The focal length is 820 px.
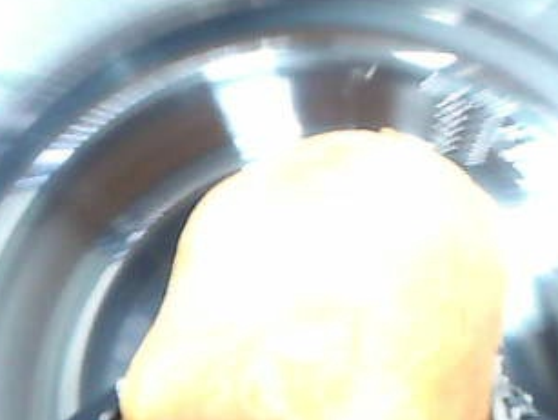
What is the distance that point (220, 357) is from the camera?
111 millimetres

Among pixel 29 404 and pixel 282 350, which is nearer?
pixel 282 350

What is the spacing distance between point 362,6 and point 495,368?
0.485ft

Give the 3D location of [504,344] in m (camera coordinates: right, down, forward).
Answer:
(0.076, 0.046, 0.273)

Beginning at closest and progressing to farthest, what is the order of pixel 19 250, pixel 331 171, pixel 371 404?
pixel 371 404, pixel 331 171, pixel 19 250

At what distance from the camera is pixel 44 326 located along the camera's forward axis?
0.263 m

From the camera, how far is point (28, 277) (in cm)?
25.7

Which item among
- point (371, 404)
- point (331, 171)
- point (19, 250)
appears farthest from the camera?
point (19, 250)

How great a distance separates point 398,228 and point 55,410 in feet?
0.600

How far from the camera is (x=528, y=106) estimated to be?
23.5 centimetres

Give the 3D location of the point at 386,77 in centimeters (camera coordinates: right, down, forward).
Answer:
(3.3, -4.1, 25.3)

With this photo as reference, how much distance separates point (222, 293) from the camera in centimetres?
11.9

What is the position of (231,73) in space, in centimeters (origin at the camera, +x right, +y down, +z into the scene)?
(-1.5, -4.3, 26.4)

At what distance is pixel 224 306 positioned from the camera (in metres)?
0.117

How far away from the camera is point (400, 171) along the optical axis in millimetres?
130

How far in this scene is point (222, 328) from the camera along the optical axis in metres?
0.114

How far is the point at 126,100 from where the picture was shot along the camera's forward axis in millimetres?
264

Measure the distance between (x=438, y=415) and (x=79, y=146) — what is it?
7.11 inches

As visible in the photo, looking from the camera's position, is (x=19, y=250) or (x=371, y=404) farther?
(x=19, y=250)

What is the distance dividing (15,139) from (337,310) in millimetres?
175

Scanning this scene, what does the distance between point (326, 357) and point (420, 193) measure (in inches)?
1.30

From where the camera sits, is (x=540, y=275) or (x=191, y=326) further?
(x=540, y=275)
